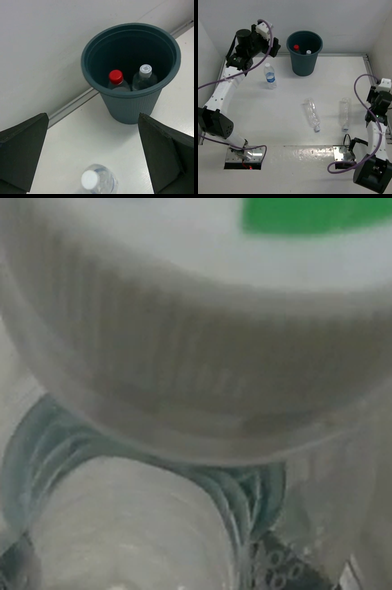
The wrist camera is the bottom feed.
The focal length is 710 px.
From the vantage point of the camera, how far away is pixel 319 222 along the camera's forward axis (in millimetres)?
52

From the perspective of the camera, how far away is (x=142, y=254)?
5.0 cm

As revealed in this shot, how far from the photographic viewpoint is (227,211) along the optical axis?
0.051 metres

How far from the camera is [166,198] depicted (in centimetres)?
5.1

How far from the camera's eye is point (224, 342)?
0.179 ft

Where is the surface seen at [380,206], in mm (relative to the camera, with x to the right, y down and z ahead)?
(13, -13, 53)

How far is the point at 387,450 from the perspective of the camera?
0.348 metres

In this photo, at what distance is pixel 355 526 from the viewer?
36.9 cm

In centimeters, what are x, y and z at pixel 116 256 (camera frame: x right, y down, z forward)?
(-0.6, -1.0, 5.1)

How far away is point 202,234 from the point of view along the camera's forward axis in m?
0.051

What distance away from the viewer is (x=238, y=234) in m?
0.051
